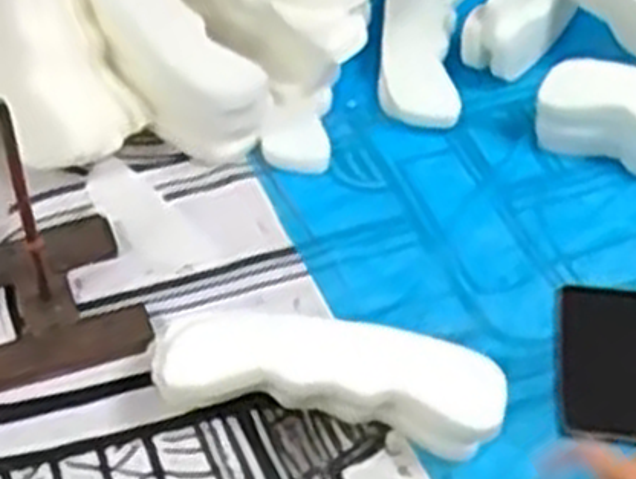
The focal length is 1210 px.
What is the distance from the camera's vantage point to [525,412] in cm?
98.8

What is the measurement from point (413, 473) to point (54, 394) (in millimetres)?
307

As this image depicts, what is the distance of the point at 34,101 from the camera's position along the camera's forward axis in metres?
1.131

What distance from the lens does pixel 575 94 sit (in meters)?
1.189

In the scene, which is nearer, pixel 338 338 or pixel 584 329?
pixel 338 338

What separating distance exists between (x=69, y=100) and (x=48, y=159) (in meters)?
0.060

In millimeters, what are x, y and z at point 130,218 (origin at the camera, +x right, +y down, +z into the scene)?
(-176, -20, 1124)

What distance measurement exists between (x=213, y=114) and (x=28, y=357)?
0.998 feet

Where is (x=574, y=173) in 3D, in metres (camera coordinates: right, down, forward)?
(0.249, -0.064, 1.193)

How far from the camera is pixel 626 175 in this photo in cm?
119.7

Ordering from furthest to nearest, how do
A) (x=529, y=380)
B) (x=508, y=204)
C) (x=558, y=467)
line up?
(x=508, y=204) → (x=529, y=380) → (x=558, y=467)

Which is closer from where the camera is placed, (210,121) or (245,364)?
(245,364)

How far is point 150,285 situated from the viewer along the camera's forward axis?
42.42 inches

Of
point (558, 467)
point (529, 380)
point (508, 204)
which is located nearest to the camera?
point (558, 467)

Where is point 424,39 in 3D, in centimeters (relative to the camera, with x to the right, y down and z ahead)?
(11.2, -21.2, 129.5)

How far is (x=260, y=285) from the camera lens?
109.2 cm

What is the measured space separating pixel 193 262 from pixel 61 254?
120mm

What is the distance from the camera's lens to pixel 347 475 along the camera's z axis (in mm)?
953

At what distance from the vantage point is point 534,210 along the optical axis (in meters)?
1.155

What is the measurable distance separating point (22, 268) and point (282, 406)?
0.902ft

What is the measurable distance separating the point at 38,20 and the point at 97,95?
0.286 feet

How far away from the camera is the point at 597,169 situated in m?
1.199

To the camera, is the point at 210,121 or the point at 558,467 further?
the point at 210,121
